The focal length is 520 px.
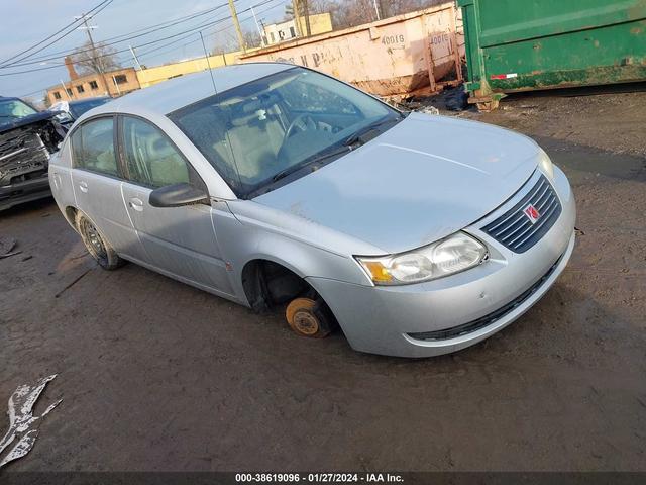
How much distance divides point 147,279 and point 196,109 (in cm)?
208

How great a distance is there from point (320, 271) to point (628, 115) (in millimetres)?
5372

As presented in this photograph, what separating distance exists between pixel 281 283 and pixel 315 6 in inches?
1973

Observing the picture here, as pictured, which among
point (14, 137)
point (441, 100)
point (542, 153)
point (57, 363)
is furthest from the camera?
point (441, 100)

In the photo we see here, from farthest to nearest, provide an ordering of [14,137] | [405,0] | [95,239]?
[405,0], [14,137], [95,239]

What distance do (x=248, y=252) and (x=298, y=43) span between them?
10.2 metres

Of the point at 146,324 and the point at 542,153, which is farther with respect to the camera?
the point at 146,324

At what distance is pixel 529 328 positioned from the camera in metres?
2.96

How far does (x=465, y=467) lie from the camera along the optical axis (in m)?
2.26

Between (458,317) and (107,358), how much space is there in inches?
103

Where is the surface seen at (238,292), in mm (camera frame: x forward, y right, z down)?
(3461, -562, 333)

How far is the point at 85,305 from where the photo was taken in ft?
15.6

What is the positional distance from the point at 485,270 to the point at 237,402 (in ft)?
5.18

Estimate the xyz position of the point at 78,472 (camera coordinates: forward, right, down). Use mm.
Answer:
(2797, -1318, 1237)

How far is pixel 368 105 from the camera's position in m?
3.95

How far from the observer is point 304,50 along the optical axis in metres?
12.2

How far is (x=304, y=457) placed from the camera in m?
2.51

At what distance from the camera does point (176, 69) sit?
4459 cm

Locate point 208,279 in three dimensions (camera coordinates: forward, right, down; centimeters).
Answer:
(369, -81, 26)

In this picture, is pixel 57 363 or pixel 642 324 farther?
pixel 57 363

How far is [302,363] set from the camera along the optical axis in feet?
10.4

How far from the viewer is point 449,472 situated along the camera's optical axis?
2258 millimetres

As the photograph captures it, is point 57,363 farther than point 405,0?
No
